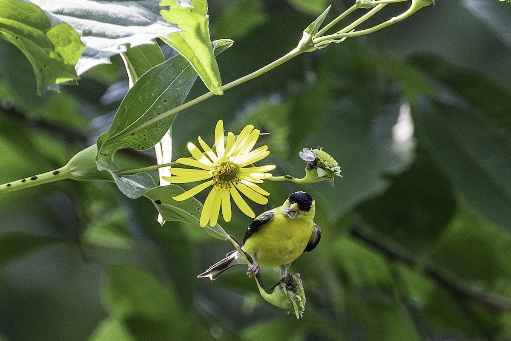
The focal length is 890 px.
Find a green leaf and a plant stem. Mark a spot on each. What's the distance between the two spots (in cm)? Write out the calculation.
Green leaf: pixel (149, 106), depth ≈ 79.3 cm
Plant stem: pixel (223, 88), depth ≈ 73.9 cm
Gap in the image plane ≈ 6.9 cm
Depth gap = 79.3 − 73.9 = 5.4 cm
Straight-line distance = √(gap in the image plane² + depth gap²) = √(6.9² + 5.4²) = 8.8 cm
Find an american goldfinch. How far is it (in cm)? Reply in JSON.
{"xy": [276, 238], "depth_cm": 74.4}
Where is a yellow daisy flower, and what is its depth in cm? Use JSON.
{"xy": [225, 173], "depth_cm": 71.7}
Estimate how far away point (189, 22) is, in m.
0.773
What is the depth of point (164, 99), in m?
0.787
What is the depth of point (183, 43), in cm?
77.7
